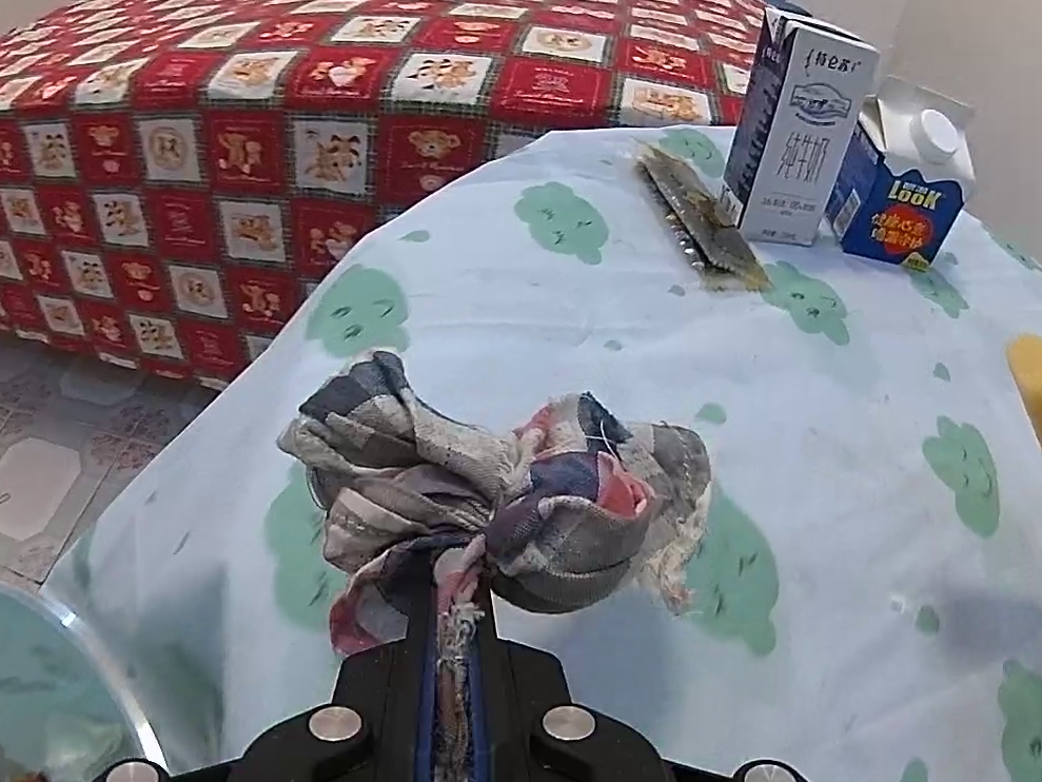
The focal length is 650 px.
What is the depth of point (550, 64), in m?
0.517
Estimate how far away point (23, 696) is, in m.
0.248
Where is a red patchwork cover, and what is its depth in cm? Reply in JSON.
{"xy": [144, 170], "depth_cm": 63.2}
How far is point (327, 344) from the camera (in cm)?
25.5
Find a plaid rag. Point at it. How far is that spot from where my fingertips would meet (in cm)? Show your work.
Where the fingertips would meet: pixel (446, 608), depth ≈ 13.1 cm
Plaid rag: pixel (554, 508), depth ≈ 11.5 cm
Ahead = object depth - fingertip depth = 11.5 - 13.1 = -1.6 cm
Right of the fingertips ≈ 1.9 cm
Down from the fingertips ≈ -2.2 cm
Total distance = √(ahead² + right² + down²) = √((-1.6)² + 1.9² + (-2.2)²) = 3.3 cm
